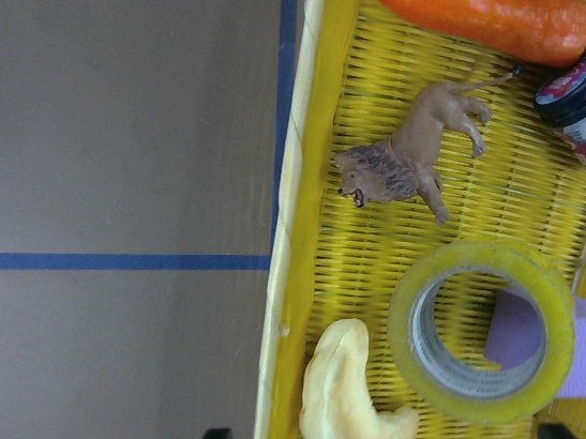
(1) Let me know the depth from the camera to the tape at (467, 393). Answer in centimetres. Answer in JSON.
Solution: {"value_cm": 28.7}
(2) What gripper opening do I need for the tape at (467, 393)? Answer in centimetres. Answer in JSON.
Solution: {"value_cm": 9.9}
